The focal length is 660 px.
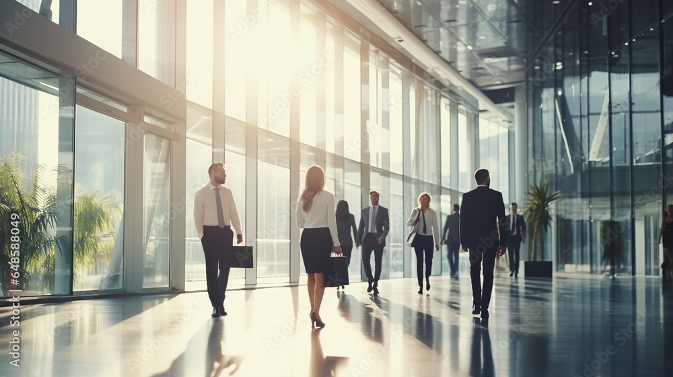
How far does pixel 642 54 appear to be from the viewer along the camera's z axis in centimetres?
1489

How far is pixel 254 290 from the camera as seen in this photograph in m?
11.5

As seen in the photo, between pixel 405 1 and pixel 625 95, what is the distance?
5748mm

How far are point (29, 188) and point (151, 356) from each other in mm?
4423

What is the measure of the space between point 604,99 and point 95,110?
1313 centimetres

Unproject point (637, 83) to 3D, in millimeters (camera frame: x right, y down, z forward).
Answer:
(6877, -2390, 15125)

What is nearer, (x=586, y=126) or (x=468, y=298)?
(x=468, y=298)

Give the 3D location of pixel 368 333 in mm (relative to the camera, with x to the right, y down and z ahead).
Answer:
(259, 1174, 5359)

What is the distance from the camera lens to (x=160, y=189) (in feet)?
34.4

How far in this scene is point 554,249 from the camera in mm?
21734

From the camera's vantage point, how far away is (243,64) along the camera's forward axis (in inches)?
495

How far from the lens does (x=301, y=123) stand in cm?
1460

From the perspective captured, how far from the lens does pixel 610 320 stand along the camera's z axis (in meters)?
6.34

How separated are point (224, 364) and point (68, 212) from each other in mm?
5244

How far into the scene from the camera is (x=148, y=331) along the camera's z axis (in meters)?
5.39

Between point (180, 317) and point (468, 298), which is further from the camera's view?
point (468, 298)

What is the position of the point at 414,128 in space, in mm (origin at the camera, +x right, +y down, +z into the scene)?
(2527, -1936, 21531)

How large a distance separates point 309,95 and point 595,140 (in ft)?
26.6

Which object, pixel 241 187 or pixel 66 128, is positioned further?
pixel 241 187

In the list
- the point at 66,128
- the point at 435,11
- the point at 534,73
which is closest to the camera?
the point at 66,128

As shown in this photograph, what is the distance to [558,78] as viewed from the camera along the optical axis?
2134 cm

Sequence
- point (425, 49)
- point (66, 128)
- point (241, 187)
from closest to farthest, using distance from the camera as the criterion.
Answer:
point (66, 128), point (241, 187), point (425, 49)

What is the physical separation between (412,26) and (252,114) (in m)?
6.78
